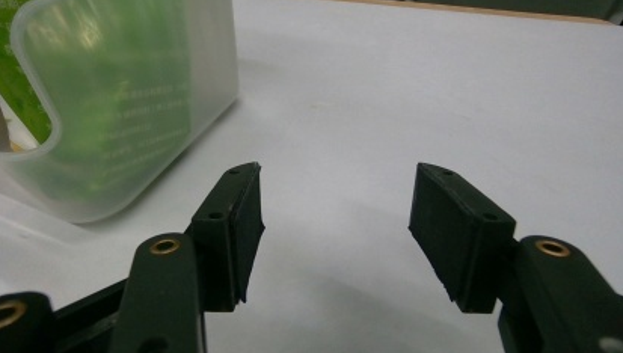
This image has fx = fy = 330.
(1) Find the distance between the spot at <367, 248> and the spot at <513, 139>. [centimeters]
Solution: That's roughly 11.5cm.
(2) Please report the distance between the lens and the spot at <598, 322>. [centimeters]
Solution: 5.1cm, roughly.
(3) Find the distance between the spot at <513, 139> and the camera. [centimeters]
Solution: About 18.5cm.
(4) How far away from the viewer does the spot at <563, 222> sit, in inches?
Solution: 5.7in.
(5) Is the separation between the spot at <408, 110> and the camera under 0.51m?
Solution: Yes.
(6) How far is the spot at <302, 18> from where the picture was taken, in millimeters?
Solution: About 321mm.
